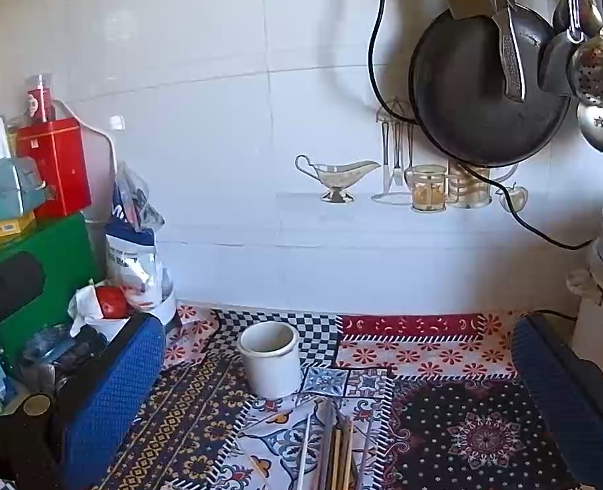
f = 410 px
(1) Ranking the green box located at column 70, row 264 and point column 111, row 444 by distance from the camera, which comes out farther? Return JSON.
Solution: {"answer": "green box located at column 70, row 264"}
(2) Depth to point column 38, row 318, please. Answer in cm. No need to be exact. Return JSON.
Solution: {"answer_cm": 63}
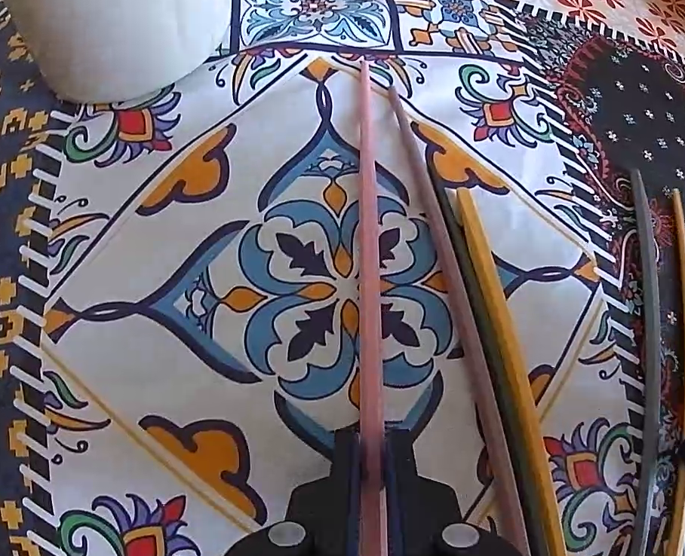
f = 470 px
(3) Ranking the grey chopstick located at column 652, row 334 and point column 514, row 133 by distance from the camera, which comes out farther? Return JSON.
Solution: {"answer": "point column 514, row 133"}
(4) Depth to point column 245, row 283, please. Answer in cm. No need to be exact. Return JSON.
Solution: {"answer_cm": 14}
